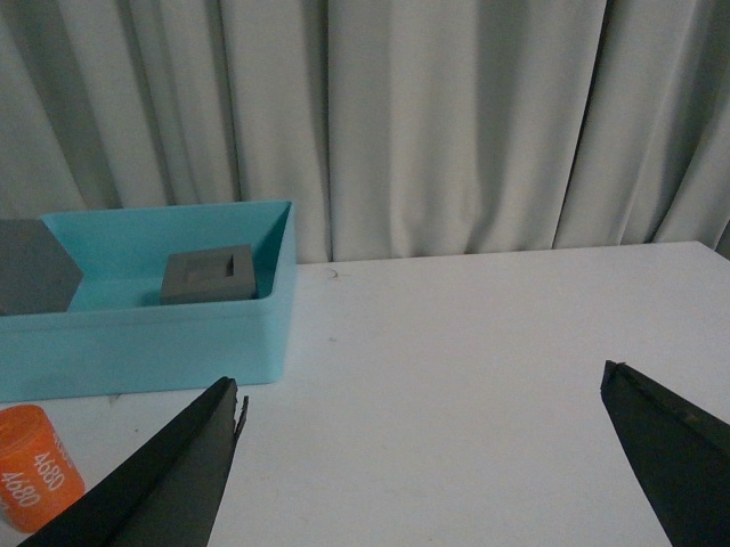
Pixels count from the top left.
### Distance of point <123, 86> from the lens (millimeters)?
Point <123, 86> sits about 500mm away.

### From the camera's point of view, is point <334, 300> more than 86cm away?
no

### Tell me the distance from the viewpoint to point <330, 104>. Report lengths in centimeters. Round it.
52cm, roughly.

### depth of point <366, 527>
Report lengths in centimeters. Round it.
Roughly 32cm.

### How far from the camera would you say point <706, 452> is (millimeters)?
Roughly 73mm.

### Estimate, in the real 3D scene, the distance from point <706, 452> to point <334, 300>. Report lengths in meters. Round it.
I get 0.49m.

